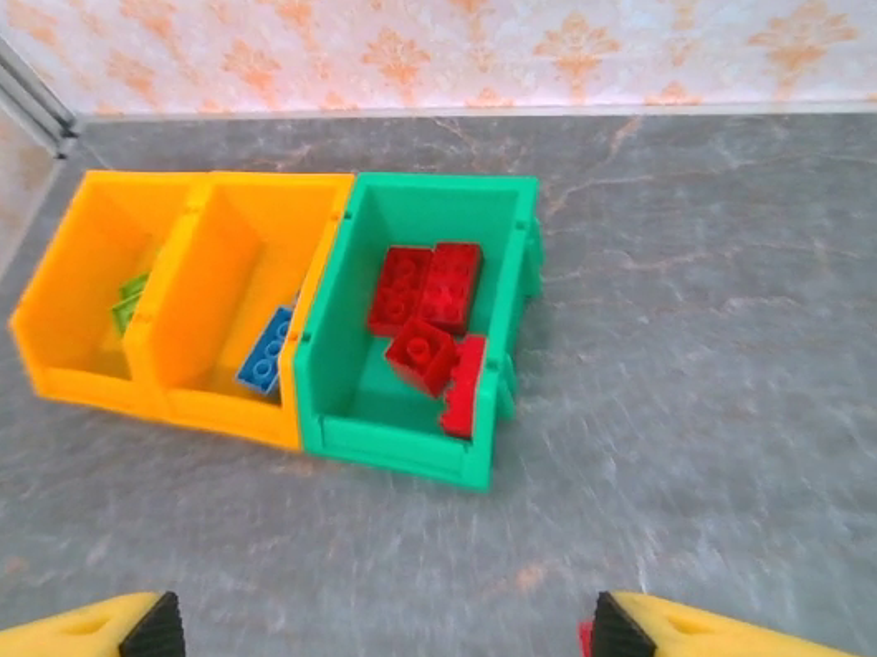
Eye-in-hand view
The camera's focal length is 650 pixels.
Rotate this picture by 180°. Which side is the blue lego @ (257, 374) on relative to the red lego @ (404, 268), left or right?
right

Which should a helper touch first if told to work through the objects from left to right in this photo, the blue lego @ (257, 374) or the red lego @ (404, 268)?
the blue lego

